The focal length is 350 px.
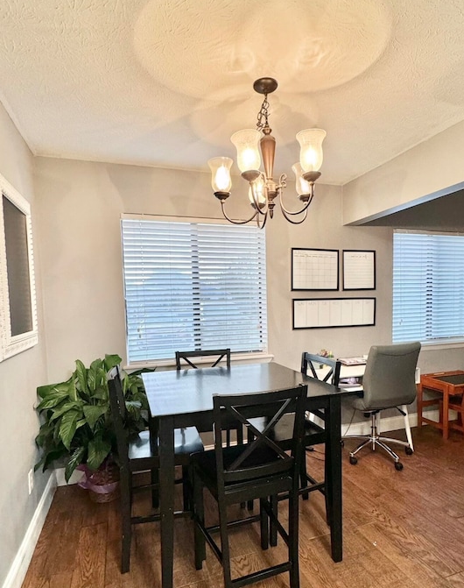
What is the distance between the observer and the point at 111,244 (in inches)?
114

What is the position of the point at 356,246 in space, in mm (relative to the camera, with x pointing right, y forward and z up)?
(1265, 3517, 472)

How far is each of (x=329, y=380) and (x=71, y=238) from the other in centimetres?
236

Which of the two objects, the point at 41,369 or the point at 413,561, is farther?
the point at 41,369

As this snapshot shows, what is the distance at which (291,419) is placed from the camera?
233 cm

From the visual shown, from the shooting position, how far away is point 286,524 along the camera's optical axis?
211 cm

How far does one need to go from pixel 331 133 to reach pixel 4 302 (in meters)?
2.21

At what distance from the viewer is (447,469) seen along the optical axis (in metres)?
2.74

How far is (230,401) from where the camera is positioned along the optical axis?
1.40 metres

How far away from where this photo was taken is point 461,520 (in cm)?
208

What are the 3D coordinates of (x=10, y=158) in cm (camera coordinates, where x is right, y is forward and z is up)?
(-127, 209, 77)

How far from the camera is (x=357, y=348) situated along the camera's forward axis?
3.51 meters

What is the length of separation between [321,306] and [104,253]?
2020mm

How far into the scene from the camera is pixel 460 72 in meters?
1.74

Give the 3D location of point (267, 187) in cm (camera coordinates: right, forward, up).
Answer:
(18, 181, 54)

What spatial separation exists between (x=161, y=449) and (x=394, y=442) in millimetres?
2428

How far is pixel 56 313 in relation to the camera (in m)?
2.77

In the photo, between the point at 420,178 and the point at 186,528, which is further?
the point at 420,178

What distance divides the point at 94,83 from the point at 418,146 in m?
2.15

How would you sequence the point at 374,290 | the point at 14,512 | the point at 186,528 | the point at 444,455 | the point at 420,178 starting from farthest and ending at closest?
1. the point at 374,290
2. the point at 444,455
3. the point at 420,178
4. the point at 186,528
5. the point at 14,512

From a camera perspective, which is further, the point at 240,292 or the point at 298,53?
the point at 240,292

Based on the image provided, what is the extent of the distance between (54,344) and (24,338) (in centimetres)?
73

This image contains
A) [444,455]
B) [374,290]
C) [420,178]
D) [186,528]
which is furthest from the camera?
[374,290]
